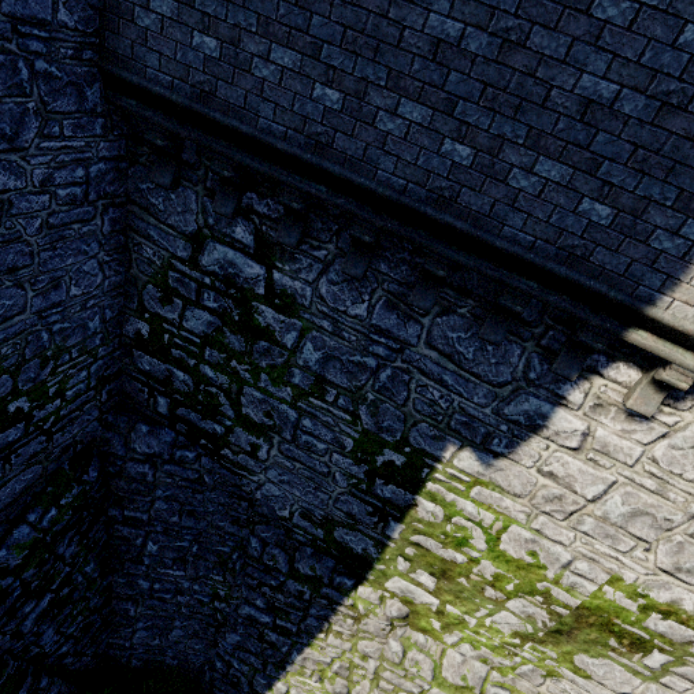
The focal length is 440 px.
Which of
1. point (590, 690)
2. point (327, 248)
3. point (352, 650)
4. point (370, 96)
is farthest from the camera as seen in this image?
point (352, 650)

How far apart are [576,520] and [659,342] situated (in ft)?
11.0

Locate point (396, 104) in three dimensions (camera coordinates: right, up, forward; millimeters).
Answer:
(518, 2488, 4328)

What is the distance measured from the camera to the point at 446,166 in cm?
442

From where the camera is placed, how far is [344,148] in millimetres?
4742

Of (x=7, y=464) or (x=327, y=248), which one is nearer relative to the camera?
(x=327, y=248)

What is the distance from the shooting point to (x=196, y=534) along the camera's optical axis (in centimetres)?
994

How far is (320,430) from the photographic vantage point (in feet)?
25.0

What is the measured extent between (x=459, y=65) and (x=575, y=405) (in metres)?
4.35

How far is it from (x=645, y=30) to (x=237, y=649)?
13.1 metres

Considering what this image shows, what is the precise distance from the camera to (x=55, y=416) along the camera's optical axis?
7.83 m

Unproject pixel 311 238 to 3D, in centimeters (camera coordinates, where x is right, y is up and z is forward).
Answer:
(-46, 149, 598)

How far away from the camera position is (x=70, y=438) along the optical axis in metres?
8.48

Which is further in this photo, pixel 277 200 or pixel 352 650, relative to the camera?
pixel 352 650

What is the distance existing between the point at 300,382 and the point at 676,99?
5906 millimetres

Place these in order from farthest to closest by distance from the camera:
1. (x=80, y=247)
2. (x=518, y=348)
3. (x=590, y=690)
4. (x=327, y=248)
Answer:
1. (x=590, y=690)
2. (x=80, y=247)
3. (x=327, y=248)
4. (x=518, y=348)

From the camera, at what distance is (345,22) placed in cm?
416

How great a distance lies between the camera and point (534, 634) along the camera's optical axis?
807 centimetres

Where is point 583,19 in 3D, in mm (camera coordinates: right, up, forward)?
(2032, 2804, 3447)

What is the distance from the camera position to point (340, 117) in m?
4.60

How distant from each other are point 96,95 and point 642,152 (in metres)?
6.24

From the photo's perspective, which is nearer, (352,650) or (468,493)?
(468,493)

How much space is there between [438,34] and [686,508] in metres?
6.65
